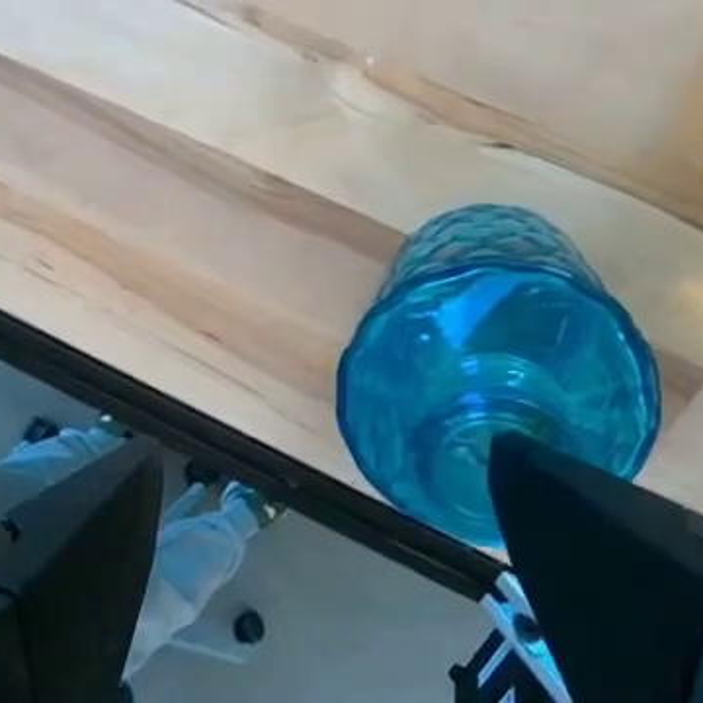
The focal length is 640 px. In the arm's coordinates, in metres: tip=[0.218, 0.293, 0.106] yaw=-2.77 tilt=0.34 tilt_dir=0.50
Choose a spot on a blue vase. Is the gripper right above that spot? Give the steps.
Blue vase: pixel (496, 372)
Where the gripper would land: (356, 408)
Error right in the image ~ 0.025 m
Error up in the image ~ 0.012 m
Image right, in the arm's axes = (cos(yaw), sin(yaw)) = (cos(-2.77), sin(-2.77)) = (-0.932, -0.363)
Image up, in the arm's axes = (-sin(yaw), cos(yaw)) = (0.363, -0.932)
Move = error right * image right + error up * image up = 0.025 * (-0.932, -0.363) + 0.012 * (0.363, -0.932) = (-0.019, -0.020) m
Target = tip + move = (0.218, 0.293) + (-0.019, -0.020) = (0.199, 0.273) m
Length of the move = sqrt((-0.019)**2 + (-0.020)**2) = 0.028 m
Lined up (within 0.02 m)? 0.028 >= 0.02, so no
